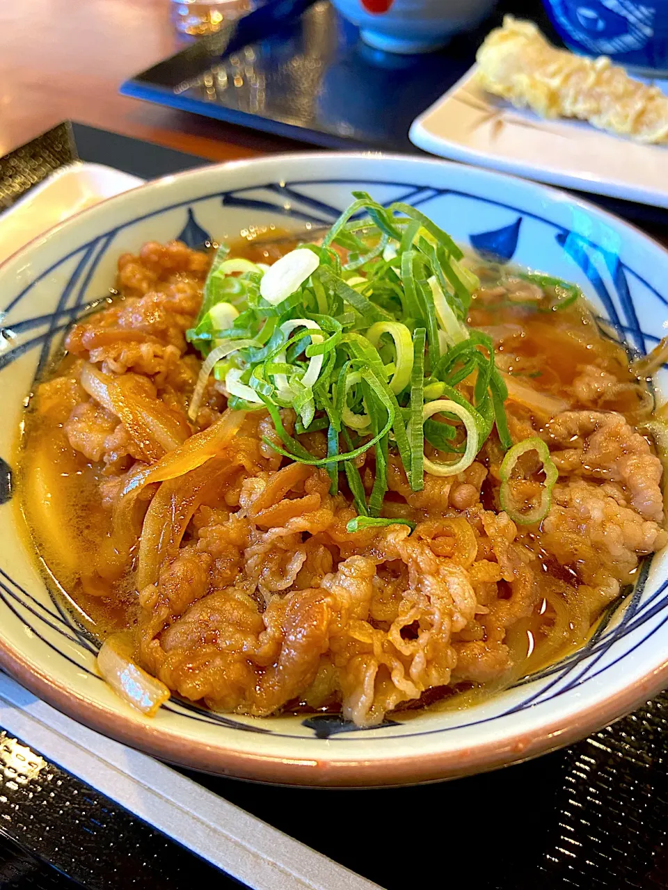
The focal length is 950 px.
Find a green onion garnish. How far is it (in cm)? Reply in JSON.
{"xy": [361, 349], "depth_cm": 23.7}
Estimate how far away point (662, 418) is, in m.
0.261
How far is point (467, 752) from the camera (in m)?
0.183
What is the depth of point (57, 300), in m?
0.279
